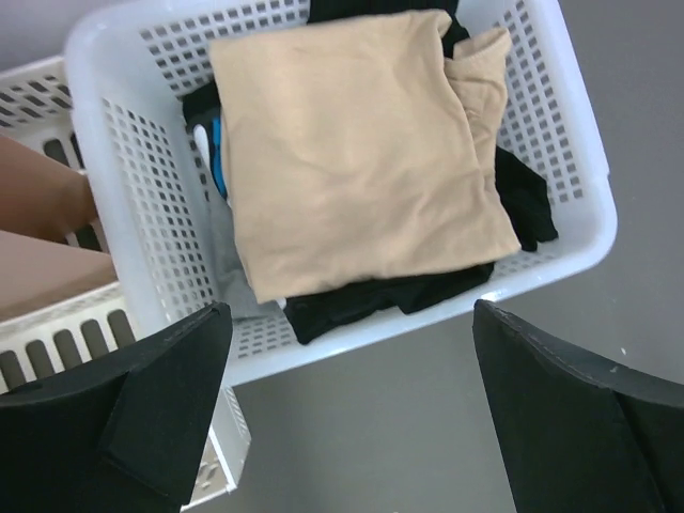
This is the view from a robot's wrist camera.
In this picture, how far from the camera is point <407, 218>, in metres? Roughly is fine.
0.32 metres
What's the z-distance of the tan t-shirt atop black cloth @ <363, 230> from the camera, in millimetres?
317 millimetres
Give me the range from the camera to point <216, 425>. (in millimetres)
296 millimetres
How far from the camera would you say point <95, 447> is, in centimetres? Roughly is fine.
7 centimetres
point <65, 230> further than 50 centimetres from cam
no
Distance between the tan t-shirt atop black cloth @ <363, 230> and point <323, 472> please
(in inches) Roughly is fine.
9 inches
